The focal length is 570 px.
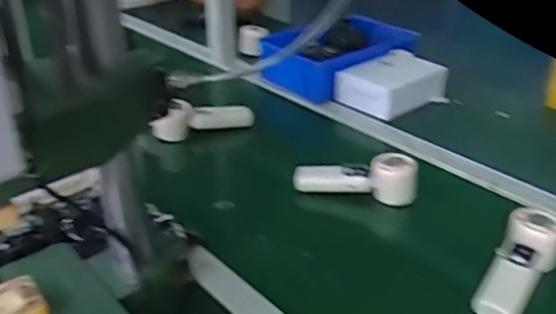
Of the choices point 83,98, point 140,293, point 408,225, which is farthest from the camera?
point 408,225

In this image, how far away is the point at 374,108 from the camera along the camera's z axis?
1017 mm

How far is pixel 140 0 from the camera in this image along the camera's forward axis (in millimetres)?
1588

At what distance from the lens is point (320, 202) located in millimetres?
830

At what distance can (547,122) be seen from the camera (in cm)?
103.1

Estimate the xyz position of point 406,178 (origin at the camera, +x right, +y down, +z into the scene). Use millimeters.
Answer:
(177, 30, 785)

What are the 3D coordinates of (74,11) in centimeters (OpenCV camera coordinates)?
(-16.6, -11.8, 46.5)

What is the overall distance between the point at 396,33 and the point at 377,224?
477mm

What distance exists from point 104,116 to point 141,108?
0.154 feet

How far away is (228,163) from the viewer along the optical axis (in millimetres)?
1011

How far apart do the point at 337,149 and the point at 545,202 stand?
0.339 meters

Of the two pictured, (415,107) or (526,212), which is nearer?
(526,212)

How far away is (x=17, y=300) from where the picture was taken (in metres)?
0.516

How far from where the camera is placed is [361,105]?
1.031m

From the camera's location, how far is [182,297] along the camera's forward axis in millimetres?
600

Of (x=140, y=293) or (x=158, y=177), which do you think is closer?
(x=140, y=293)

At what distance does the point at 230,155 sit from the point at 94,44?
54.7 centimetres

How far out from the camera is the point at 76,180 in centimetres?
83.3

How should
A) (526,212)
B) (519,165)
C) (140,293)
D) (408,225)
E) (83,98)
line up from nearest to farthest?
(83,98) < (140,293) < (526,212) < (408,225) < (519,165)

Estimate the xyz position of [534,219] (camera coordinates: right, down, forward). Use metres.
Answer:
(0.306, 0.074, 0.682)

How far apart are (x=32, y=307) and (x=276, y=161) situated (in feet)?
1.809

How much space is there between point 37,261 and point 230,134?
1.533ft

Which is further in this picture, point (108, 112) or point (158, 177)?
point (158, 177)
